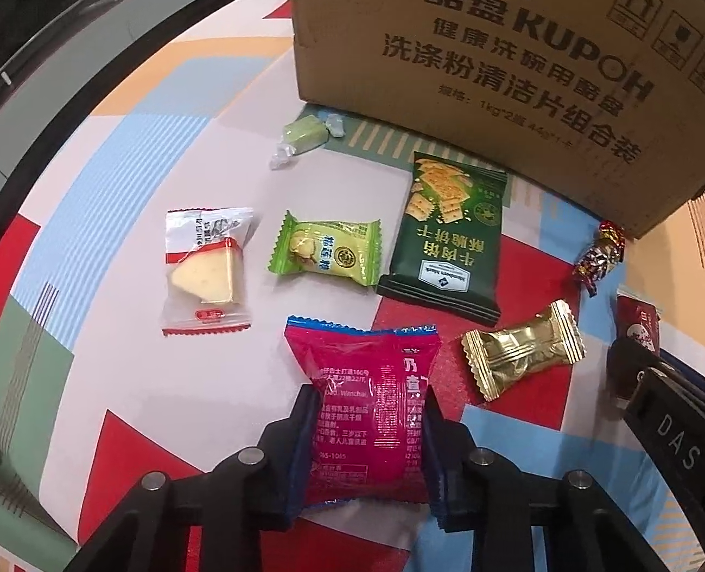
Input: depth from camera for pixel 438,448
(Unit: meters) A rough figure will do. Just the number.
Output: 0.08
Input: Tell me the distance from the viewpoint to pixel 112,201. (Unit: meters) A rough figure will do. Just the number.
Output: 0.17
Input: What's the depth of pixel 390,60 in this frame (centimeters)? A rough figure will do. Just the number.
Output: 14
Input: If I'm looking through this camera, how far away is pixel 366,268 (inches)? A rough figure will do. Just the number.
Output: 5
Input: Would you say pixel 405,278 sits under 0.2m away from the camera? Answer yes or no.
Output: Yes
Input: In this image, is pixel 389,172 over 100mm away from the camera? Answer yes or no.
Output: Yes
